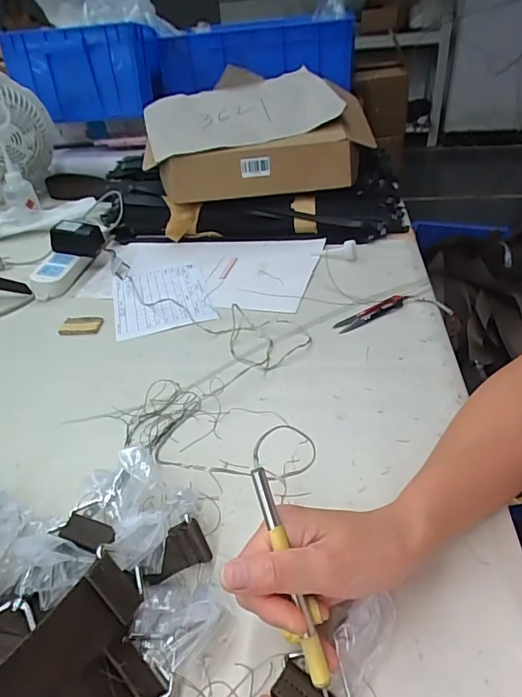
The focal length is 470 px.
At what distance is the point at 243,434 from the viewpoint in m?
0.46

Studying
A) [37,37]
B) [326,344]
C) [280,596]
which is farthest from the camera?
[37,37]

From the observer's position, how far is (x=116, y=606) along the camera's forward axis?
0.28m

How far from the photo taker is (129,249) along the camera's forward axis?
869mm

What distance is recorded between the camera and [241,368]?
0.54 meters

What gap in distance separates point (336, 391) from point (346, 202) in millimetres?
482

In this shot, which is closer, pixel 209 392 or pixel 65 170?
pixel 209 392

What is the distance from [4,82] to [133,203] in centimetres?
43.8

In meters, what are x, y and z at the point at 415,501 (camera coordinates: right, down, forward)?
(0.106, 0.104, 0.320)

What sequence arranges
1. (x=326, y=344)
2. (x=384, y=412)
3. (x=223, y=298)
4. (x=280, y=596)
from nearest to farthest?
1. (x=280, y=596)
2. (x=384, y=412)
3. (x=326, y=344)
4. (x=223, y=298)

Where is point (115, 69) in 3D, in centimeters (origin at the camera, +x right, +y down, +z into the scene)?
(-36.0, -68.8, 115.5)

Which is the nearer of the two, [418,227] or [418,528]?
[418,528]

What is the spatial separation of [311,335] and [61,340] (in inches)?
13.31

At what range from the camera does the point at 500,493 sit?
0.36 metres

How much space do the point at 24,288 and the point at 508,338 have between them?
83.9cm

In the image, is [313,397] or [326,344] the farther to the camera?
[326,344]

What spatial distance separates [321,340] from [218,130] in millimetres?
608

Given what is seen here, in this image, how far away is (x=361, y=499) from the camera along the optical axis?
38.9 cm

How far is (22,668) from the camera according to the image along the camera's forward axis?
0.24 m

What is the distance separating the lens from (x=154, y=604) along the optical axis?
0.31m

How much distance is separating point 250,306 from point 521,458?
1.322ft

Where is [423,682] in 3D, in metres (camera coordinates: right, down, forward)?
(0.096, 0.198, 0.277)

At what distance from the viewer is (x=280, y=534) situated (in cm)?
27.9
